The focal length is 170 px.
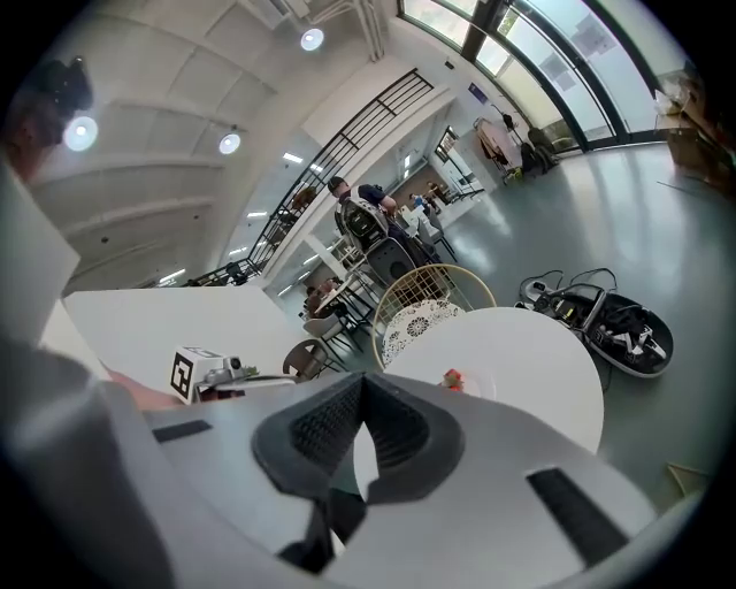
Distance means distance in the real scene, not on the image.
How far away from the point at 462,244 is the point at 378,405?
3054mm

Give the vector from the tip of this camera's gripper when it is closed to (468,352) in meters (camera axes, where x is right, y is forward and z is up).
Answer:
(0.231, 0.236, -0.084)

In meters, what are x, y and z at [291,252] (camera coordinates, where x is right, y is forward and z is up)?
(-2.332, 5.031, 1.179)

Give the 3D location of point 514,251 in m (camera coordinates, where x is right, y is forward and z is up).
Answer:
(1.593, 1.531, 0.428)

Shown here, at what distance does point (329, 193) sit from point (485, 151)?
3837mm

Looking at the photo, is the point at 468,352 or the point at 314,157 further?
the point at 314,157

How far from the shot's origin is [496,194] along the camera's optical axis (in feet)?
9.926

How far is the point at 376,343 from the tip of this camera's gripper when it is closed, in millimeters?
734

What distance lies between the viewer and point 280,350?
9.583ft

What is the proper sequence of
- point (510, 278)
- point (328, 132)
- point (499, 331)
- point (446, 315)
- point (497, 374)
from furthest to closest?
1. point (328, 132)
2. point (510, 278)
3. point (446, 315)
4. point (499, 331)
5. point (497, 374)

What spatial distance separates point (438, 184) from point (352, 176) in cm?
326.4

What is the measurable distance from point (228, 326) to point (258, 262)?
3.874m

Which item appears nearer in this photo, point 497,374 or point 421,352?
point 497,374

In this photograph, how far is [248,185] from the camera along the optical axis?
12.293 ft

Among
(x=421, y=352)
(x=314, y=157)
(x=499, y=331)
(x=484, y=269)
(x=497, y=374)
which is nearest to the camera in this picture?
(x=497, y=374)

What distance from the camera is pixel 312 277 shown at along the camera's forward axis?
6.181 m

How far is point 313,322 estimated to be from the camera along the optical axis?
81.47 inches

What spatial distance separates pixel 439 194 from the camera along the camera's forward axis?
5233 millimetres

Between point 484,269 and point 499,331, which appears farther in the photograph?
point 484,269

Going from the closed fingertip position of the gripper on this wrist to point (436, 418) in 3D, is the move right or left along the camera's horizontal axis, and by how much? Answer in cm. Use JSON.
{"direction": "right", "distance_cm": 3.4}

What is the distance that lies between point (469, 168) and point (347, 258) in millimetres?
4099

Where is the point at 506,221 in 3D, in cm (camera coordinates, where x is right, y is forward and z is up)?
(203.9, 205.3, 101.9)

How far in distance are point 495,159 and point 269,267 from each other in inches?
273.62

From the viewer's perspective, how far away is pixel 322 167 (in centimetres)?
406.2

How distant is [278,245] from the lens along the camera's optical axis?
16.728 ft

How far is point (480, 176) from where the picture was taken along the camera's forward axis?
3.495 m

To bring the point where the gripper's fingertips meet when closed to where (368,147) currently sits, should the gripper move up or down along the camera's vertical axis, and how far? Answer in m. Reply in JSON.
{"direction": "up", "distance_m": 3.465}
